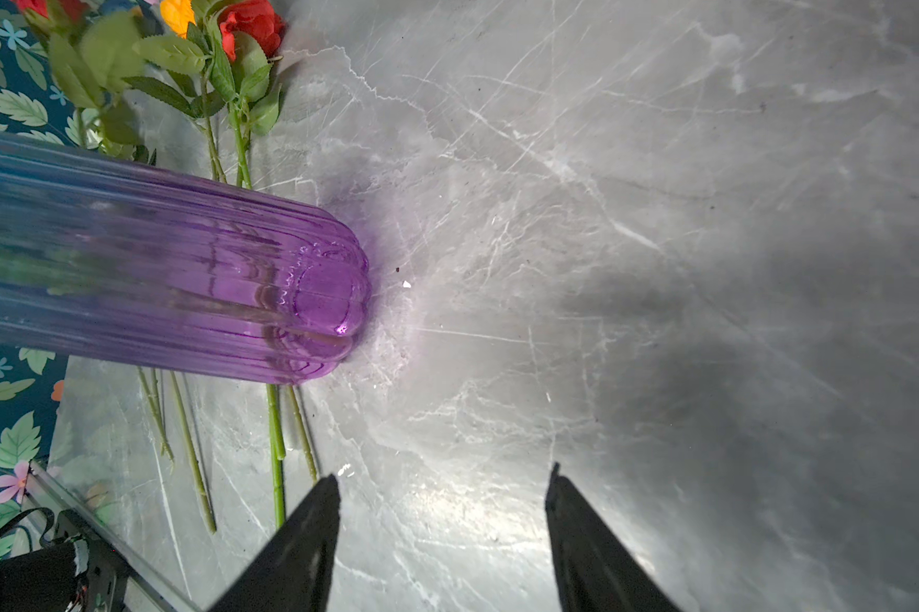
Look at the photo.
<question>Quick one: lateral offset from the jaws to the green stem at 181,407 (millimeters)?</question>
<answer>left 242 mm</answer>
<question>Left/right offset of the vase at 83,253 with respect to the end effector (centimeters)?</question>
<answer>left 14.0 cm</answer>
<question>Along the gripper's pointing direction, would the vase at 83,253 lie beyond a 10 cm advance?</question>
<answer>no</answer>
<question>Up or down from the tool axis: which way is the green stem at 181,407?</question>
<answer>down</answer>
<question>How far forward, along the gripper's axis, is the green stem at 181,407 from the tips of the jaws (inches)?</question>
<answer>7.6 in</answer>
